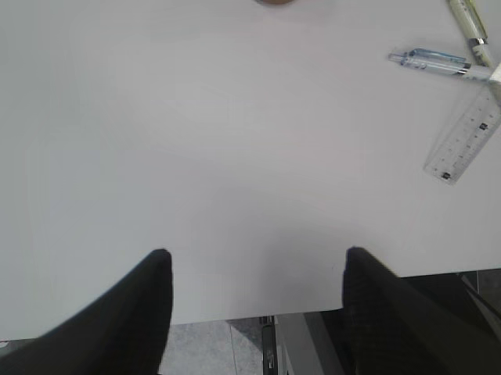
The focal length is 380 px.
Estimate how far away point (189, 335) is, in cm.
108.6
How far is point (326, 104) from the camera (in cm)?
33.9
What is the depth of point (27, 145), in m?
0.343
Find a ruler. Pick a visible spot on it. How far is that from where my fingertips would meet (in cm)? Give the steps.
Where the fingertips would meet: pixel (258, 275), depth: about 12.0 cm
Ruler: pixel (479, 123), depth: about 32.9 cm
Forward = object depth - fingertip depth = 32.9 - 12.0 = 20.9 cm
Right of the fingertips: about 19.1 cm
Down from the fingertips: about -7.5 cm
Straight-line distance = sqrt(forward^2 + right^2 + down^2) = sqrt(20.9^2 + 19.1^2 + (-7.5)^2) = 29.3 cm
